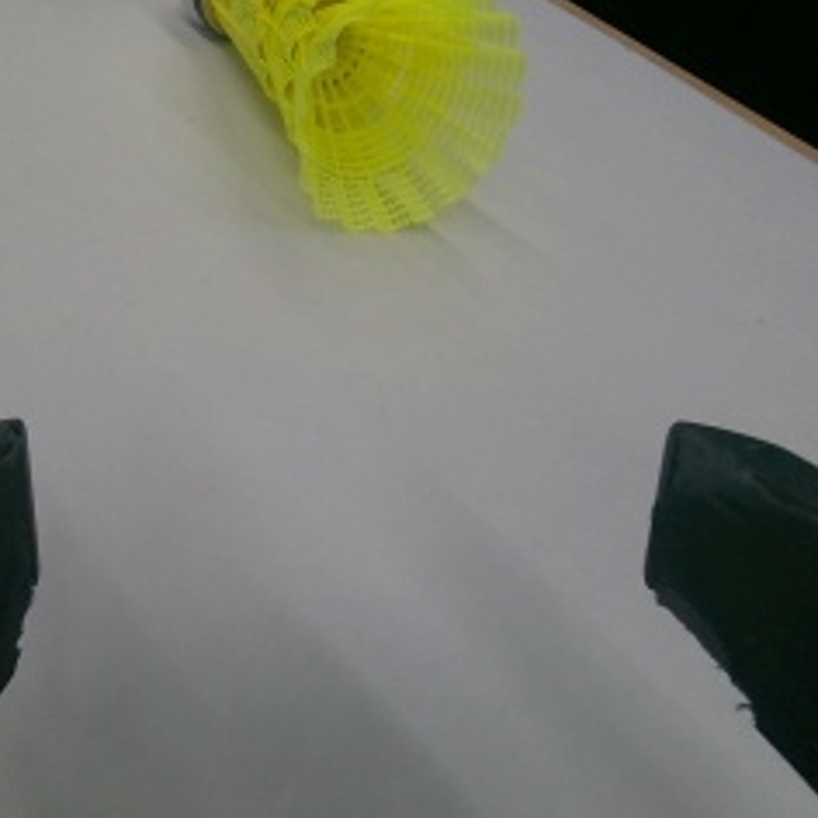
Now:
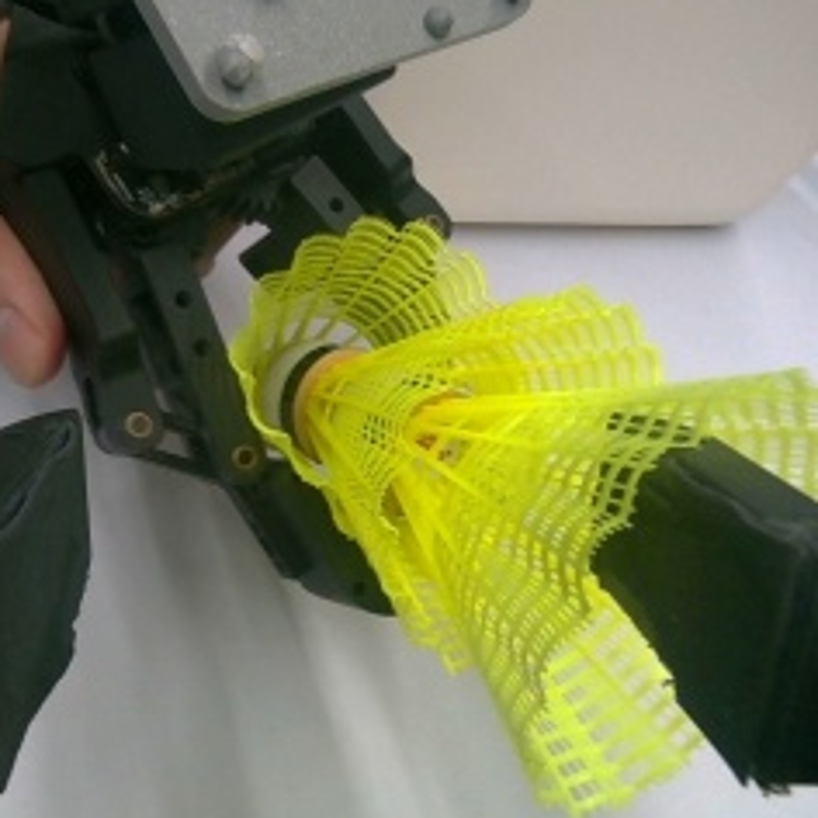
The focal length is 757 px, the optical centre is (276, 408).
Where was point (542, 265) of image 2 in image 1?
out of view
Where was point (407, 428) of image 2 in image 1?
moved
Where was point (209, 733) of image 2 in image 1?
out of view
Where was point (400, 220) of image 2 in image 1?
moved
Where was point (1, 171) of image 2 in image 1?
out of view
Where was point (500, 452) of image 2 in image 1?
moved
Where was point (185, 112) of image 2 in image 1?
out of view
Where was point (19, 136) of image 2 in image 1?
out of view
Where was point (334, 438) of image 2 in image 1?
moved
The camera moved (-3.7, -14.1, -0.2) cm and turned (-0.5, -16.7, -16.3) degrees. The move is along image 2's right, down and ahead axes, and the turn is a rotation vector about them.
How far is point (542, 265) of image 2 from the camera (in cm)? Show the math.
In image 1: out of view, so can't triangulate
Estimated depth ≈ 30.6 cm
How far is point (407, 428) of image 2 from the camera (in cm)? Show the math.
In image 1: it moved, so can't triangulate
Estimated depth ≈ 12.9 cm
